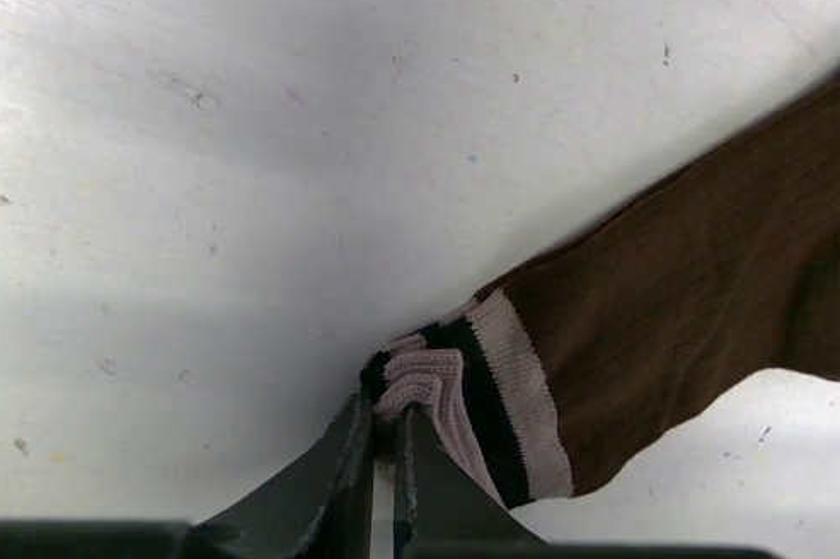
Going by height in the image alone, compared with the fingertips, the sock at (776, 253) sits higher.
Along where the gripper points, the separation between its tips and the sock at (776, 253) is 4.7 centimeters.
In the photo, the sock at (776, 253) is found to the right of the gripper.
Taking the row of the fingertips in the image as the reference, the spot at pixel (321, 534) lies below it.
